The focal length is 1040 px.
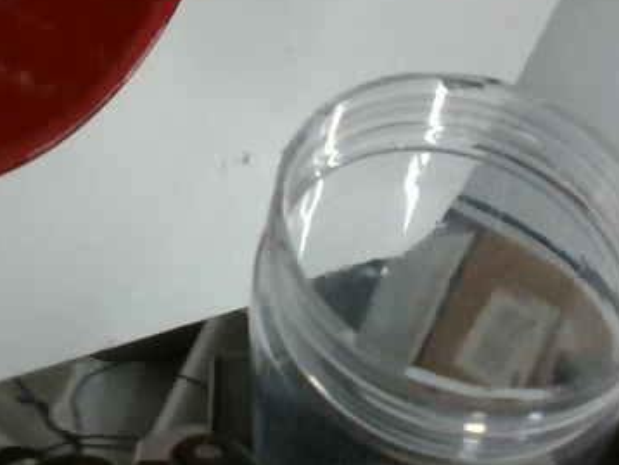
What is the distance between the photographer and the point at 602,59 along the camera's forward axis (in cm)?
112.6

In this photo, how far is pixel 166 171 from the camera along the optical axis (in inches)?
18.85

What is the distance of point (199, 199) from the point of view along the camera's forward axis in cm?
51.8

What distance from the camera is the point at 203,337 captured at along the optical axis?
141.0 cm

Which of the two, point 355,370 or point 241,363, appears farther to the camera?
point 241,363

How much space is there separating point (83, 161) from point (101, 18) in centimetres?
11.9

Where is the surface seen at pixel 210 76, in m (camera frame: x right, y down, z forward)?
(-0.045, -0.070, 0.470)

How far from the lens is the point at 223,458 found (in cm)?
14.0

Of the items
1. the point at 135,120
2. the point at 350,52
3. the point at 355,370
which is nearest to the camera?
the point at 355,370

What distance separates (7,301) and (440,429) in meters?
0.31

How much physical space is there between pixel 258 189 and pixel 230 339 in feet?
2.86

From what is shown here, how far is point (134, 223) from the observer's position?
478mm

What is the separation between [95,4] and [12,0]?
24 millimetres

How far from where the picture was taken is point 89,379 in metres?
1.55

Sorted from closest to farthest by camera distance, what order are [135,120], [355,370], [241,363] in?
[355,370], [241,363], [135,120]

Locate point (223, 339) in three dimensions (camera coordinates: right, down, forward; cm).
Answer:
(-11.6, 14.7, 141.7)

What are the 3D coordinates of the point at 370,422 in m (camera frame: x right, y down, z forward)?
(0.009, 0.028, 0.154)

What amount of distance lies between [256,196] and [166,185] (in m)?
0.09

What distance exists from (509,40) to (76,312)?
1.472 ft

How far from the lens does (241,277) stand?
1.991 ft

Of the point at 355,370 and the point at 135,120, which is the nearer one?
the point at 355,370

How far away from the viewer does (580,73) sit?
1149 millimetres

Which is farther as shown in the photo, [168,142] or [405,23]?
[405,23]
